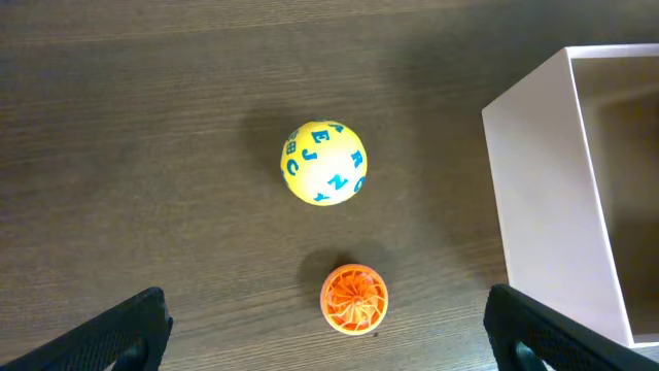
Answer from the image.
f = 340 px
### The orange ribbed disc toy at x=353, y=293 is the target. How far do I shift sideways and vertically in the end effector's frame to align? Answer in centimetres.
The sideways and vertical offset from the gripper's axis to the orange ribbed disc toy at x=353, y=293 is 1.7 cm right and 11.0 cm down.

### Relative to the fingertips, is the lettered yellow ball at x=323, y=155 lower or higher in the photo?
In the photo, the lettered yellow ball at x=323, y=155 appears higher than the fingertips.

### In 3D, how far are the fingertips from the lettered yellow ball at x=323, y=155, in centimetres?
The distance from the fingertips to the lettered yellow ball at x=323, y=155 is 14.7 cm.

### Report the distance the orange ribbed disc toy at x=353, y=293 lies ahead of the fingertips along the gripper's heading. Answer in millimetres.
The axial distance from the jaws to the orange ribbed disc toy at x=353, y=293 is 120 mm.

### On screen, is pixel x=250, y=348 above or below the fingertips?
Pixel x=250, y=348 appears below the fingertips in the image.

